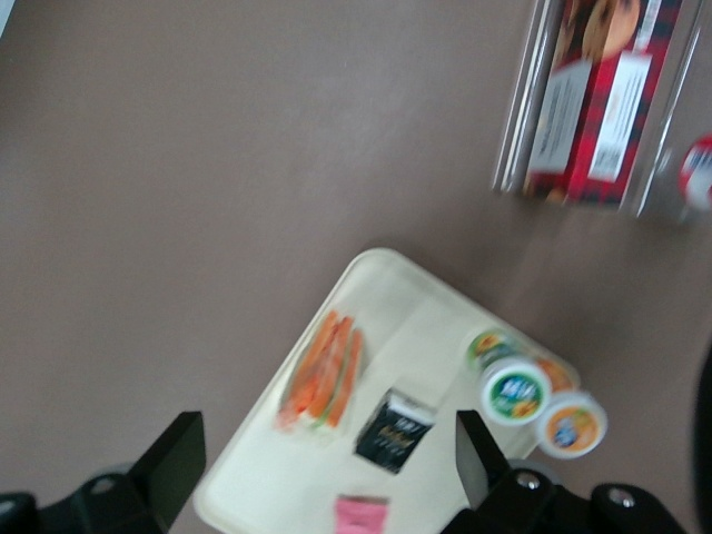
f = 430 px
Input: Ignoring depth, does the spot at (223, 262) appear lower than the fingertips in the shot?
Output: No.
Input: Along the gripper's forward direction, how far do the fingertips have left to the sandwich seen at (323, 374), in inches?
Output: Around 8.0 inches.
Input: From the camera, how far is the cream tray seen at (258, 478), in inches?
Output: Around 18.8 inches.
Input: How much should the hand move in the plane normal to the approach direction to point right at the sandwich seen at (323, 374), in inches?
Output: Left by 0.9 inches, down by 2.5 inches.
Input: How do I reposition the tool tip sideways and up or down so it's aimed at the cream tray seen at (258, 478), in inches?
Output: Left by 4.2 inches, down by 8.8 inches.
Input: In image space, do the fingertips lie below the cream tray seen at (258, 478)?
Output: No.
